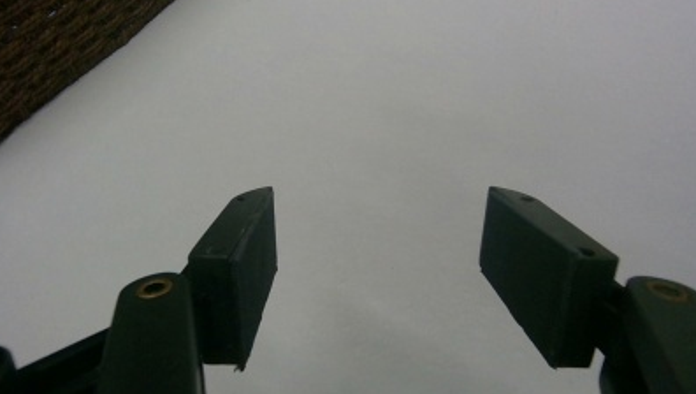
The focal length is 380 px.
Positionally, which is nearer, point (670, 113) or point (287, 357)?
point (287, 357)

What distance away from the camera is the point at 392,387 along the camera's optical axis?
166 millimetres

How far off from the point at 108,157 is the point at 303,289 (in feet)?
0.60

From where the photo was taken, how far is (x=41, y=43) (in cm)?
29.1

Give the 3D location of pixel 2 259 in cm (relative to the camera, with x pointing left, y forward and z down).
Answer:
(21.9, 23.8, 4.0)

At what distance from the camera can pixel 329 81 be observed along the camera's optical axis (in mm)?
270

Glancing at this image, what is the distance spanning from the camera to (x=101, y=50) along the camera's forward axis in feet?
1.06

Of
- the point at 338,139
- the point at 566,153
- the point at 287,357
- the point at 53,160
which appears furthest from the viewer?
the point at 53,160

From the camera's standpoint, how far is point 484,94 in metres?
0.24

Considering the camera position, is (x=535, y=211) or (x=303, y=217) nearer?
(x=535, y=211)

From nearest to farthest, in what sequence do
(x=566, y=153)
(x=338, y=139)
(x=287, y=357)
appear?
(x=287, y=357), (x=566, y=153), (x=338, y=139)

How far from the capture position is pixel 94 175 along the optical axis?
0.26 metres

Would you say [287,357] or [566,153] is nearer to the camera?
[287,357]

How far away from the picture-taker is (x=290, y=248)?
0.21 meters

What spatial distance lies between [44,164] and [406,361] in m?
0.29

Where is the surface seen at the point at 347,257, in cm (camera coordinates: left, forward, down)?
(0.0, 20.1, 3.2)

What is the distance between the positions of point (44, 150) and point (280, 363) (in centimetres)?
25.0

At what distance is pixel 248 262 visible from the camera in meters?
0.08

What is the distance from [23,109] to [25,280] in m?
0.15

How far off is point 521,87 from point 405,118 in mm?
75

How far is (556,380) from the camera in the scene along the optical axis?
0.16m

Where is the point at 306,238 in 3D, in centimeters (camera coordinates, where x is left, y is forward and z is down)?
(2.3, 21.1, 2.3)

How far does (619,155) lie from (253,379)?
220 mm
